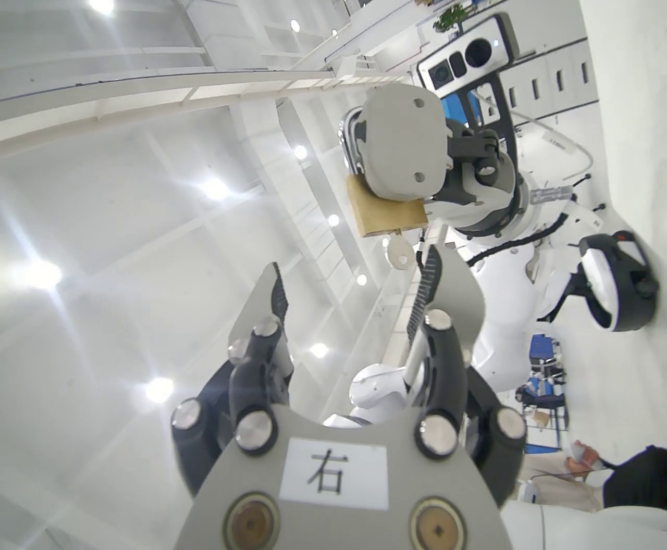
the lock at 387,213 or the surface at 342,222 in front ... The lock at 387,213
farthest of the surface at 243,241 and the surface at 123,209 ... The surface at 243,241
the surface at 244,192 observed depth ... 356 centimetres
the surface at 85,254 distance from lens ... 214 centimetres
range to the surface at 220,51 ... 349 centimetres
